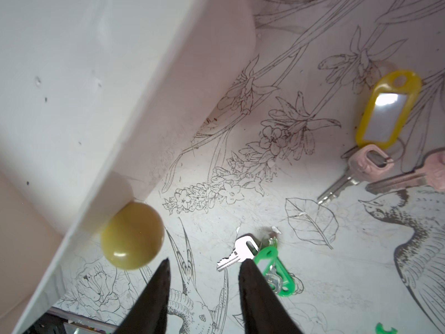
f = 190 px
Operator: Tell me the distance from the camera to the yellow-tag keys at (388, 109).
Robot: Seen from the camera, the yellow-tag keys at (388, 109) lie at a depth of 12.6 cm.
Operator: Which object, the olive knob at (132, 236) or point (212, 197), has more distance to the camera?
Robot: Comparing point (212, 197) and the olive knob at (132, 236), the more distant object is point (212, 197).
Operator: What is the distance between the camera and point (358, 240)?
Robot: The camera's distance to point (358, 240) comes out to 15.5 cm.
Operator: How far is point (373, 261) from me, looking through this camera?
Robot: Along the camera's viewing axis, point (373, 261) is 15.6 cm out.
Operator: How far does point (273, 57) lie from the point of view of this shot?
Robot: The range from the camera to point (273, 57) is 14.3 cm.
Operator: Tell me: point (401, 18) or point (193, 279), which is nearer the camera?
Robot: Looking at point (401, 18) and point (193, 279), what sits nearer the lens is point (401, 18).
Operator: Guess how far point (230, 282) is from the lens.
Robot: The z-distance from the camera to point (230, 282) is 19.4 cm.
